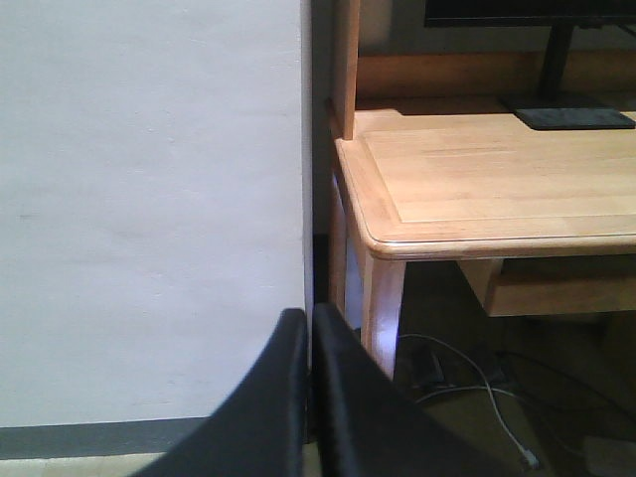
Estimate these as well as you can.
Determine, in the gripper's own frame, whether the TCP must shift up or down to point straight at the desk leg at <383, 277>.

Down.

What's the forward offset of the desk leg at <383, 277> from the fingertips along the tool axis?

15.3 in.

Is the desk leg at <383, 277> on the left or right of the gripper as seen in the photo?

Right.

